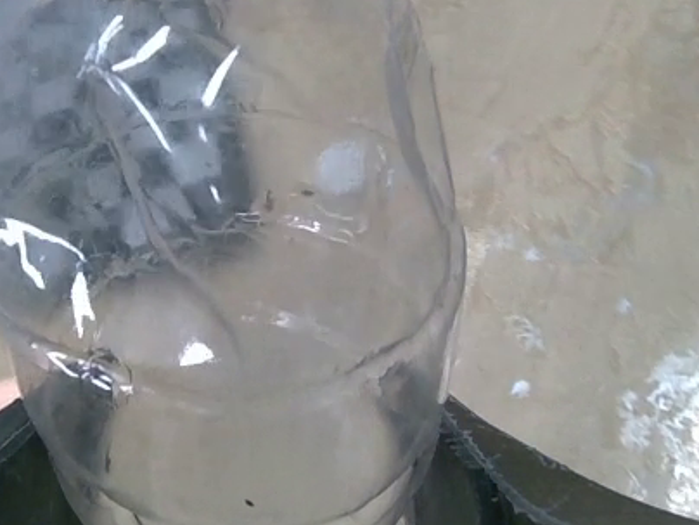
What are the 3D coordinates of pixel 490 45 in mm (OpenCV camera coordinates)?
(92, -143, 454)

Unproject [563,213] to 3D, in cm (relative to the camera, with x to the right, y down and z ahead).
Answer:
(12.1, -2.8, 39.6)

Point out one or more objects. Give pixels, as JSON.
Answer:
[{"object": "small clear bottle", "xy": [225, 293]}]

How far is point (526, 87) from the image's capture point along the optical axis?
435mm

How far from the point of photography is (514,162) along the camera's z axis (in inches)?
16.34

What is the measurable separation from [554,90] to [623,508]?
1.278 ft

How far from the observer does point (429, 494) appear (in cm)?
11.2

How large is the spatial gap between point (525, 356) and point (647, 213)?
106mm

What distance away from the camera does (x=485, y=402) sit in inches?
14.18

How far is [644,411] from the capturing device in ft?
1.13

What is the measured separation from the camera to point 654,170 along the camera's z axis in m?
0.40

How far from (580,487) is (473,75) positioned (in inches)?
15.56

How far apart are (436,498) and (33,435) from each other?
63mm

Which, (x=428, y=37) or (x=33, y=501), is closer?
(x=33, y=501)

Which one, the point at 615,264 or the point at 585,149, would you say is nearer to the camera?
the point at 615,264

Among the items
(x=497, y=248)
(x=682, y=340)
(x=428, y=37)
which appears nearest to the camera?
(x=682, y=340)

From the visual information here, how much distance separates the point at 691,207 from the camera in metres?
0.38

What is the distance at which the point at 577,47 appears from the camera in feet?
1.45
